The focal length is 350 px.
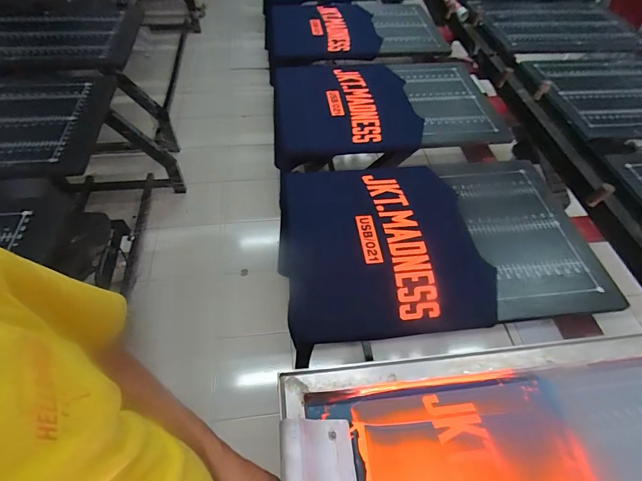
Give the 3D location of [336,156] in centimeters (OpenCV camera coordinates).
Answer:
(4.0, -22.2, 93.9)

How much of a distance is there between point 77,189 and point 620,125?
2.087 metres

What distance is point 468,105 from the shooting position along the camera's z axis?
100.0cm

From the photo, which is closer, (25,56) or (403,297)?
(403,297)

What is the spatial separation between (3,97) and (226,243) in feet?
2.947

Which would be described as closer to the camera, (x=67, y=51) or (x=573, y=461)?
(x=573, y=461)

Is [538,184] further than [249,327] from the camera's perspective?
No

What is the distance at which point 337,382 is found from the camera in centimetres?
51.5

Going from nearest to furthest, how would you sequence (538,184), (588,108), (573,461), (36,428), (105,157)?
(36,428)
(573,461)
(538,184)
(588,108)
(105,157)

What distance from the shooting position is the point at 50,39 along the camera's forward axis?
3.536ft

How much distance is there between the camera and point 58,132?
0.846 meters

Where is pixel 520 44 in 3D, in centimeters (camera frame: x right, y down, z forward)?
(67.2, -66.0, 119.1)

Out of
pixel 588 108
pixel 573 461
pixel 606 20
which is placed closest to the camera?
pixel 573 461

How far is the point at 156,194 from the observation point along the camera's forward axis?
1.739 meters

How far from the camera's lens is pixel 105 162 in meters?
1.657

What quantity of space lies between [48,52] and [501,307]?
4.400 ft

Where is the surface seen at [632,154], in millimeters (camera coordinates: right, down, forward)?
(768, -213, 874)

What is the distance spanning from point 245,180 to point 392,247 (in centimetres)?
133.0

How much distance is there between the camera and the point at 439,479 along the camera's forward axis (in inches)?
18.48

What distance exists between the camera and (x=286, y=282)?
150.8 centimetres

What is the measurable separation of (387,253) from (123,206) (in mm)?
1427

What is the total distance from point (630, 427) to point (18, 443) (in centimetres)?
70.8

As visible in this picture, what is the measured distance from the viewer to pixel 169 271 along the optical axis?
155.7cm
